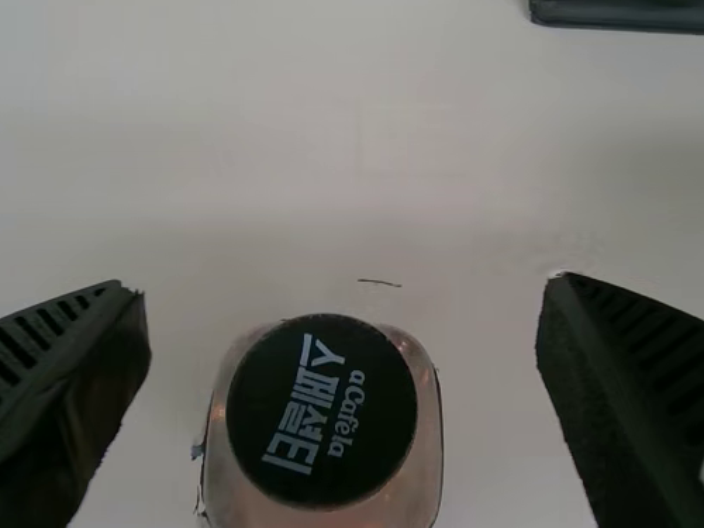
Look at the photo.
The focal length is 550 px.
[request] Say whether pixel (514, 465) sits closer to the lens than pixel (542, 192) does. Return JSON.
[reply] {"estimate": true}
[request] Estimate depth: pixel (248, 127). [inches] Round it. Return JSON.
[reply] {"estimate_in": 13}
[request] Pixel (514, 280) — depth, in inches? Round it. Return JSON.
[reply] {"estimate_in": 12}
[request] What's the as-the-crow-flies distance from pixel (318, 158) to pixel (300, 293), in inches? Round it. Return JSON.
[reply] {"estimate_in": 3}
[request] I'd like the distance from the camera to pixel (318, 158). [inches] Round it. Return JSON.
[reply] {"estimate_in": 13}
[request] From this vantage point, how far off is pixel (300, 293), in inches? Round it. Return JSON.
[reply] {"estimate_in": 12}
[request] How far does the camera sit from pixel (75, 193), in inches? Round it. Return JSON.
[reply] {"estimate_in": 12}
